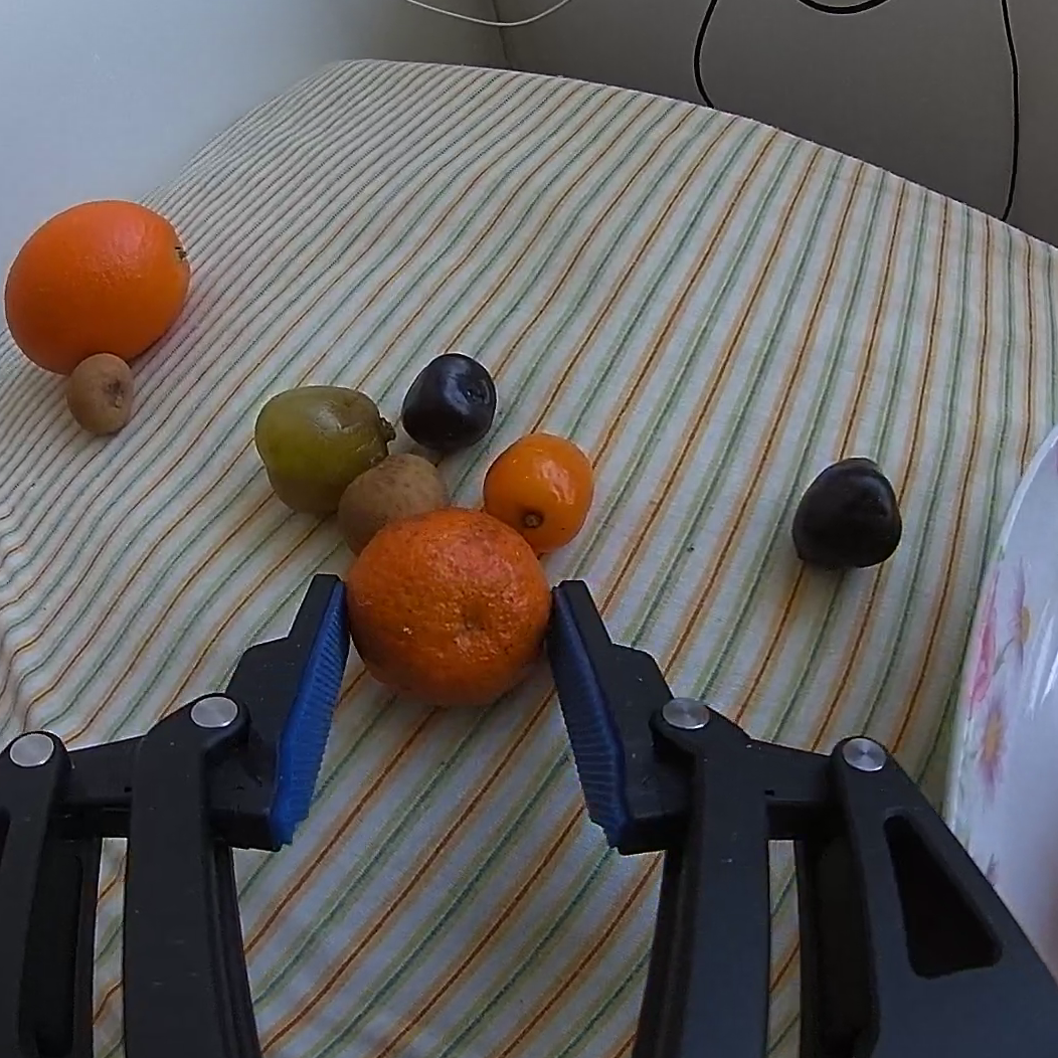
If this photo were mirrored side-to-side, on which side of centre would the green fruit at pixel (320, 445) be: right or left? Right.
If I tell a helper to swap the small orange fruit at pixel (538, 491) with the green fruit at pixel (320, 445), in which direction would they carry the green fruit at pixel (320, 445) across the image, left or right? Right.
